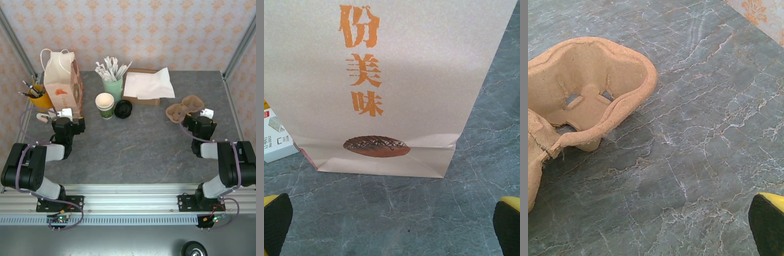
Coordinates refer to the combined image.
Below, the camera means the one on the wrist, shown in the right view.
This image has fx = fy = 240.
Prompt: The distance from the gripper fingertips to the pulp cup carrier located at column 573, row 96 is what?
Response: 159 mm

